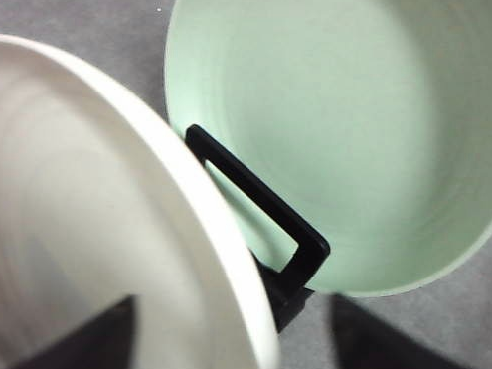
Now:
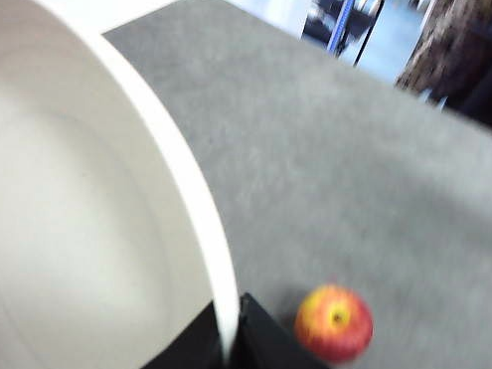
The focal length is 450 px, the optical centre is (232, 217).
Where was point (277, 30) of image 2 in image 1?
out of view
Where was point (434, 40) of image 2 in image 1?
out of view
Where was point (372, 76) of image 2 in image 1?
out of view
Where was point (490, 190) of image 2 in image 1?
out of view
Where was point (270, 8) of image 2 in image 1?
out of view
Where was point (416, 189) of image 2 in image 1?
out of view
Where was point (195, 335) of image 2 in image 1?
on the gripper
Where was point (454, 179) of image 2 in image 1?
out of view
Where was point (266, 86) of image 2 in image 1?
out of view
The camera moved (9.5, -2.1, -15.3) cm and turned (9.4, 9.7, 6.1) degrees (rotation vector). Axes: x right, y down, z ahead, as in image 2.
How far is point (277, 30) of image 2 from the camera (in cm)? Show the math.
Match in image 1: out of view, so can't triangulate
Depth by eye ≈ 87.0 cm
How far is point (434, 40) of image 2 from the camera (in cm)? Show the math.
Match in image 1: out of view, so can't triangulate
Depth by eye ≈ 144.5 cm
